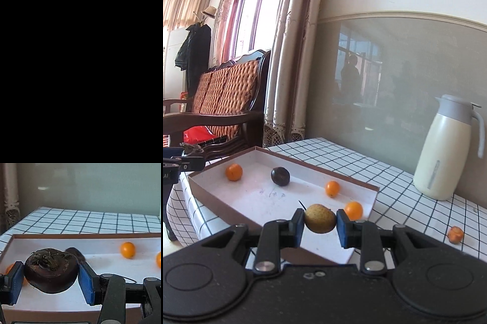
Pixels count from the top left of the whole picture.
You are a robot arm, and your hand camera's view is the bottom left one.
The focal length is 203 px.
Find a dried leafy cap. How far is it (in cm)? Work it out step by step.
Position in the image: (51, 270)
Edges: (24, 264), (76, 277)
Size in the image = √((76 − 24)² + (277 − 264)²) = 54 px
Actual size ≈ 3.7 cm
Depth = focal length × actual size ÷ size in the image = 203 × 3.7 ÷ 54 = 13.9 cm
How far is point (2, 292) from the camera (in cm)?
10.0
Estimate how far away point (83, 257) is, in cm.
37.3
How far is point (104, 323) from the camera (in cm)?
6.3
